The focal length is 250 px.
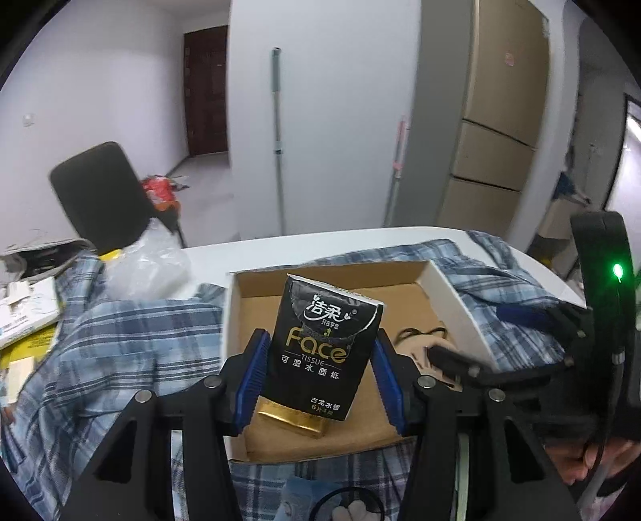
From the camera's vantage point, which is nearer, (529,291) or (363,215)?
(529,291)

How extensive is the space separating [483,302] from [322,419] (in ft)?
0.907

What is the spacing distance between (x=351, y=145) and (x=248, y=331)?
1201 mm

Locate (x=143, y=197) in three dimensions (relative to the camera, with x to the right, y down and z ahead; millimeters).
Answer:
(-620, -255, 673)

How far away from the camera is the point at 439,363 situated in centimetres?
14.1

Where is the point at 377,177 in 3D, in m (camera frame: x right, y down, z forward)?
(0.324, -0.531, 1.309)

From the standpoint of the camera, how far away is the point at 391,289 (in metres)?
0.298

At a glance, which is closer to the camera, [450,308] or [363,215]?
[450,308]

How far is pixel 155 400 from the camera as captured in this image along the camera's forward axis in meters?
0.060

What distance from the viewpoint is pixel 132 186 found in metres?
0.600

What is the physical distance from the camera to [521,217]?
1.124 metres

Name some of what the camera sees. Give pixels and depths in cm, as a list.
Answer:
- open cardboard box [452,304]: 24.9 cm

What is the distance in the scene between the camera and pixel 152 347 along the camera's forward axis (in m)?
0.177

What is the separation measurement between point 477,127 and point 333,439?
105.9 cm

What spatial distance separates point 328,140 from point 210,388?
128.4 centimetres

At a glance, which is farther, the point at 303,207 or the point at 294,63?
the point at 303,207

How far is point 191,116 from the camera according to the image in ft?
9.317

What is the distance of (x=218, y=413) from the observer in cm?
6.4
